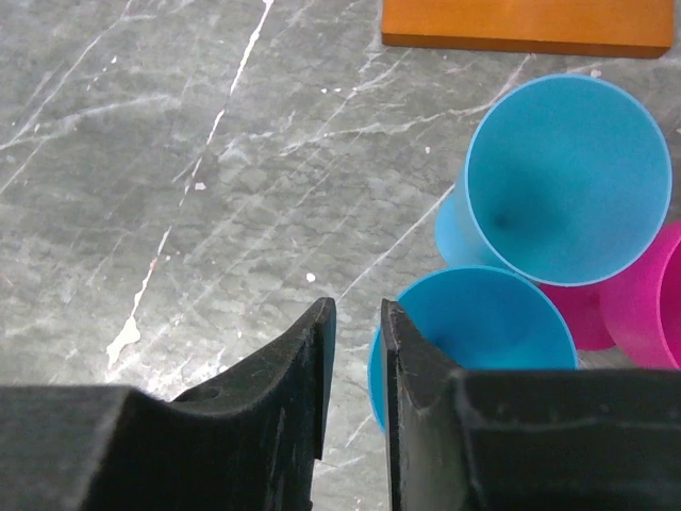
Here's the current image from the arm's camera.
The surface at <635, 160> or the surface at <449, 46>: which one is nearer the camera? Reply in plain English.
The surface at <635, 160>.
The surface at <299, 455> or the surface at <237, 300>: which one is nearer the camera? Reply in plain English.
The surface at <299, 455>.
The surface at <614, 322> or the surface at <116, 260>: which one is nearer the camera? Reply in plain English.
The surface at <614, 322>.
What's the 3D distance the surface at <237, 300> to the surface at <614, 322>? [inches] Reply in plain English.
approx 10.0 inches
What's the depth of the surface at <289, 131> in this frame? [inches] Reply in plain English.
It's 14.2 inches away.
